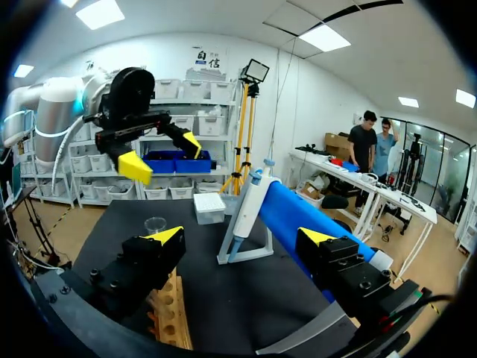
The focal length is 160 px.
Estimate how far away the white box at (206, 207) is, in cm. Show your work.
Actual size ≈ 10.7 cm
Edge pixels: (195, 209), (225, 206)
Size in the image = √((225 - 195)² + (209 - 206)²) = 30 px
Distance from the camera = focal length · actual size / size in the image = 160 · 10.7 / 30 = 57.1 cm
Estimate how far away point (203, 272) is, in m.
0.342
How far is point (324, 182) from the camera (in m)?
2.709
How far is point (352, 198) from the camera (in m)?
2.681
